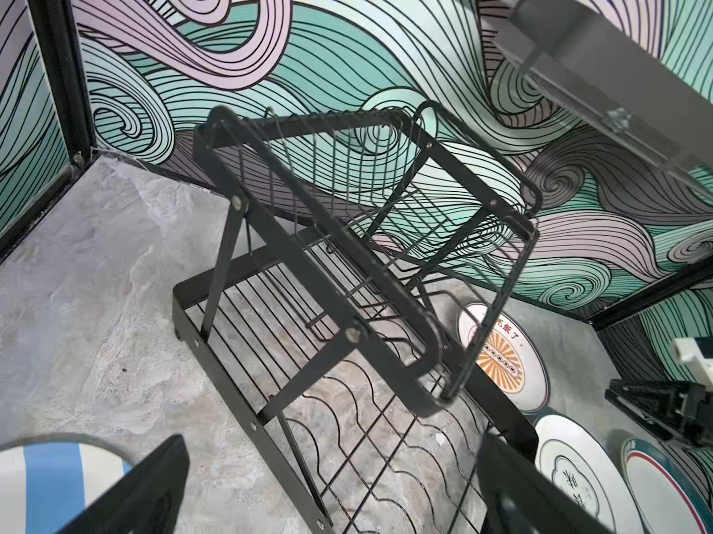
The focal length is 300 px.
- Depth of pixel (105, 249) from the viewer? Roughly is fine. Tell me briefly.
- 34 centimeters from the camera.
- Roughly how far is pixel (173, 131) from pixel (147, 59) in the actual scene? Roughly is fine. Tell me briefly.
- About 9 centimeters.
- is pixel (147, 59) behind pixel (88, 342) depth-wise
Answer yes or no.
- yes
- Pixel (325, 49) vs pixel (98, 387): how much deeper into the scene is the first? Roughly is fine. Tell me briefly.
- Roughly 14 centimeters.
